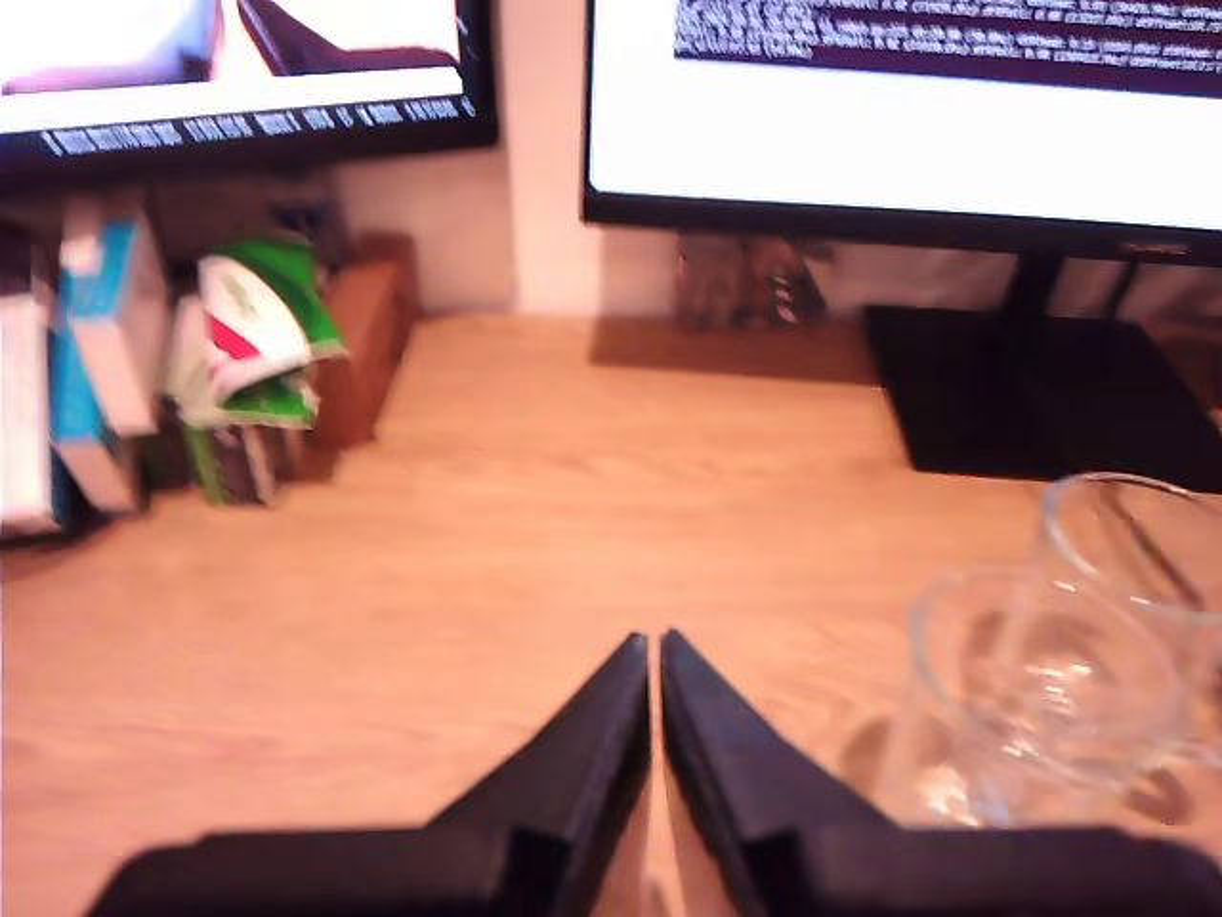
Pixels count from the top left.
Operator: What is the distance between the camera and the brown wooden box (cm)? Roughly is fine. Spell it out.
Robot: forty-seven centimetres
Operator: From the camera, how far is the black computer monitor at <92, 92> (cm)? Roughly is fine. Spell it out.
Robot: thirty-seven centimetres
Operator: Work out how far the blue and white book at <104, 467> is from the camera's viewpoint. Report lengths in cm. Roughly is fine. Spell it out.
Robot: thirty-six centimetres
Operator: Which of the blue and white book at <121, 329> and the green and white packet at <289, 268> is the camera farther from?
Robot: the green and white packet
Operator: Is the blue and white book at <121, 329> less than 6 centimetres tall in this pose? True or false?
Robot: false
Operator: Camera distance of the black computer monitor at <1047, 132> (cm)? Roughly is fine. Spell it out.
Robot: thirty-nine centimetres
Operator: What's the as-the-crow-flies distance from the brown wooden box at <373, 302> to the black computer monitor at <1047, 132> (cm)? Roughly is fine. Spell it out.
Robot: thirty-four centimetres
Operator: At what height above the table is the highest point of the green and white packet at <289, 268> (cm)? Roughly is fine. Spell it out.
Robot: eight centimetres
